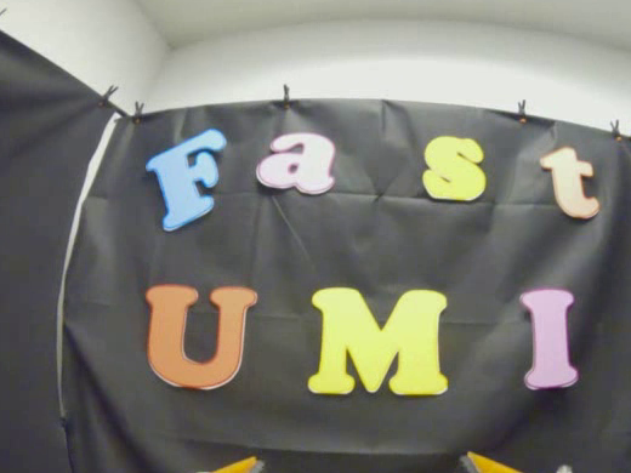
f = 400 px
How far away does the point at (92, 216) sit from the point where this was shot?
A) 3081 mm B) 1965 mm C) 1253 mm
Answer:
C
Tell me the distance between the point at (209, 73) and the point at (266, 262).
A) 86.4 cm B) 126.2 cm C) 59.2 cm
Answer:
B
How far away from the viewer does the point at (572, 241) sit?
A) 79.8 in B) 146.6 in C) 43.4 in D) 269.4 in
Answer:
C
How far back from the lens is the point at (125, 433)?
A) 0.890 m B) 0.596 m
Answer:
A
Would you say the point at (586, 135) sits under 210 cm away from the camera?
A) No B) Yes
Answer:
B
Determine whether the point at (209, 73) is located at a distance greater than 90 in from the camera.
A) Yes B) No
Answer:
B
